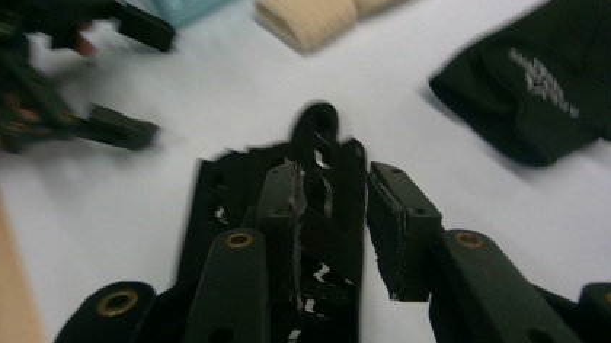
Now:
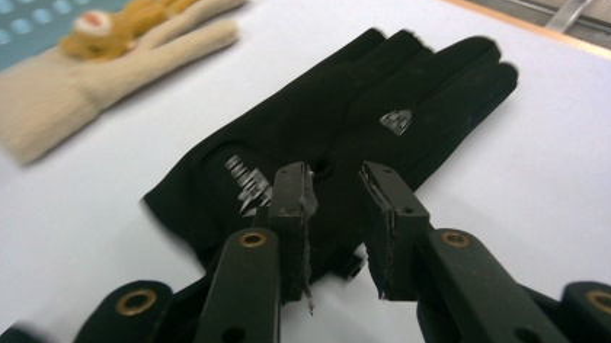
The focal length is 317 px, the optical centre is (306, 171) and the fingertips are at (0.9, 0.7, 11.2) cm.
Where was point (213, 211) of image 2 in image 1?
[500, 87]
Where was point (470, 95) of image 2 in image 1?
out of view
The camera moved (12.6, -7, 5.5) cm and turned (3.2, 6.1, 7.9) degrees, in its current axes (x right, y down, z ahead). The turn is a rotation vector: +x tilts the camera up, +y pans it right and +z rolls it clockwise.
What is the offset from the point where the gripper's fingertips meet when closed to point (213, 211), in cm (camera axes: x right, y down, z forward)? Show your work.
Same point in image 1: (500, 87)
Lens distortion: small
Without the rotation = (500, 87) rotated by (-3.2, -6.1, -7.9) degrees = (443, 88)
Disparity in x = 443 − 213 = 230 px
Pixels from centre = 443 − 306 = 137 px
Depth = (focal length × move right − pixels from centre × move ahead) ÷ disparity = (317 × 12.6 − 137 × 5.5) ÷ 230 = (3994.2 − 753.5) ÷ 230 = 3240.7 ÷ 230 = 14.1 cm
Right of the camera = (x − centre x) × depth ÷ focal length = (213 − 306) × 14.1 ÷ 317 = -4.1 cm
Down from the camera = (y − centre y) × depth ÷ focal length = (211 − 171) × 14.1 ÷ 317 = 1.8 cm
From the fingertips = (right, down, depth) − fingertips = (-4.1, 1.8, 14.1) − (0.9, 0.7, 11.2) = (-5.0, 1.1, 2.9) cm
Between the fingers? no
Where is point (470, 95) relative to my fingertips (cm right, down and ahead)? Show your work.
Same point in image 1: out of view, so can't triangulate
Depth ≈ 16.7 cm
Right of the camera = (x − centre x) × depth ÷ focal length = (470 − 306) × 16.7 ÷ 317 = 8.6 cm
Down from the camera = (y − centre y) × depth ÷ focal length = (95 − 171) × 16.7 ÷ 317 = -4.0 cm
From the fingertips = (right, down, depth) − fingertips = (8.6, -4.0, 16.7) − (0.9, 0.7, 11.2) = (7.7, -4.7, 5.5) cm
Between the fingers? no
